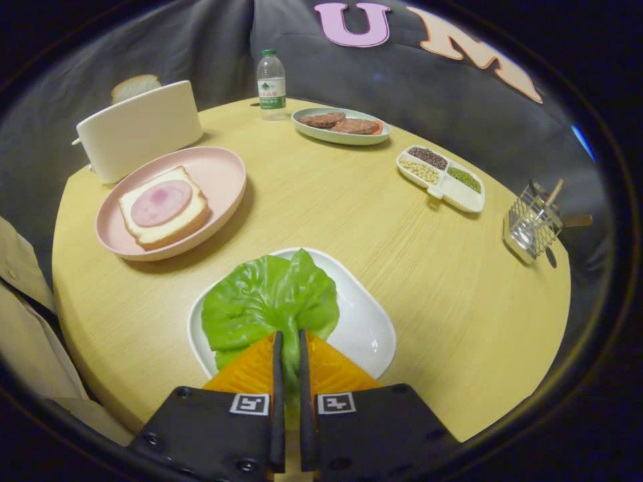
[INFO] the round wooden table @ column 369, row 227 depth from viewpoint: 247 mm.
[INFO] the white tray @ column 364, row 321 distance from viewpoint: 171 mm.
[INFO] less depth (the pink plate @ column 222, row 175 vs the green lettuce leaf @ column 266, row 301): The green lettuce leaf.
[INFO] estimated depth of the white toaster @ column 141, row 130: 222 mm.
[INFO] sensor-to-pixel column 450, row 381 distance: 140 mm.
